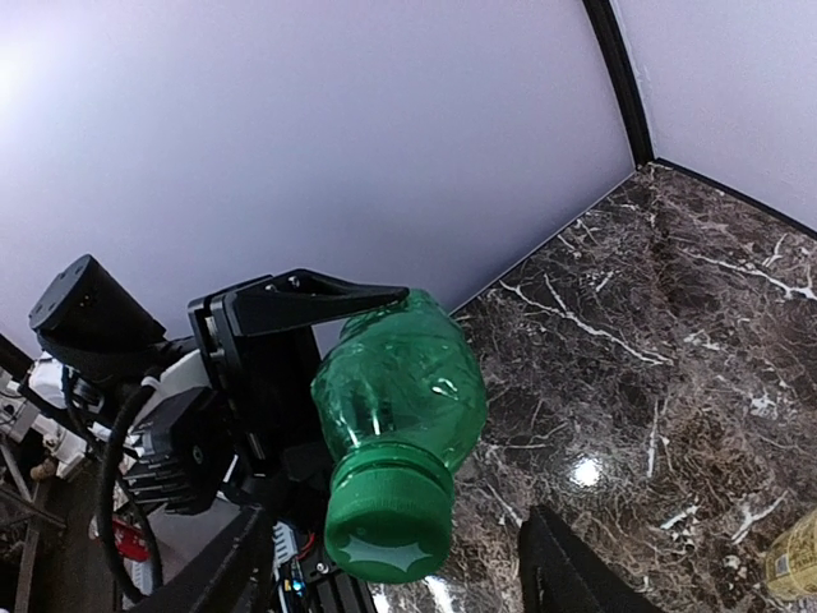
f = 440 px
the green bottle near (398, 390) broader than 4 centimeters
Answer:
Yes.
